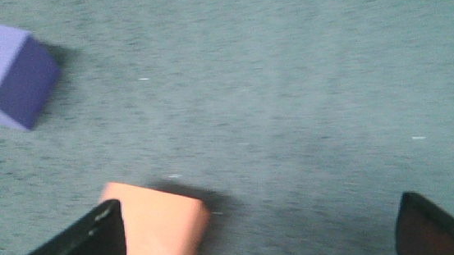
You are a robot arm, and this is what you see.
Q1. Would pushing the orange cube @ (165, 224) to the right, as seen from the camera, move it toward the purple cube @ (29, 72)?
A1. No.

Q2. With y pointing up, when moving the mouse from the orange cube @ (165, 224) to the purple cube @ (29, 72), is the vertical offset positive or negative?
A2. Positive.

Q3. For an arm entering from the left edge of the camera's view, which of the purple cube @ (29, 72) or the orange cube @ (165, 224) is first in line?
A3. The purple cube.

